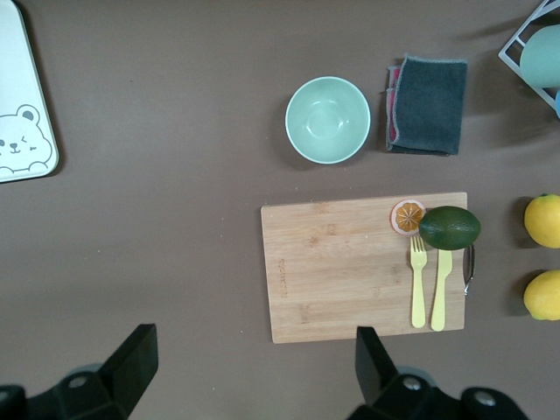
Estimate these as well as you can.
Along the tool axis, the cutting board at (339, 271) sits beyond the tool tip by 15.3 inches.
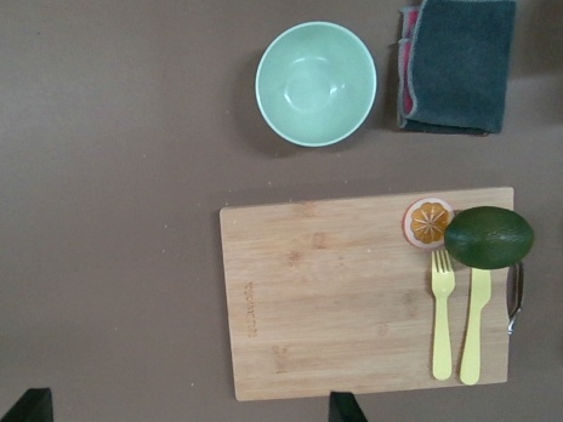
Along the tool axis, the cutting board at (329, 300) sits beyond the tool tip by 15.0 inches.
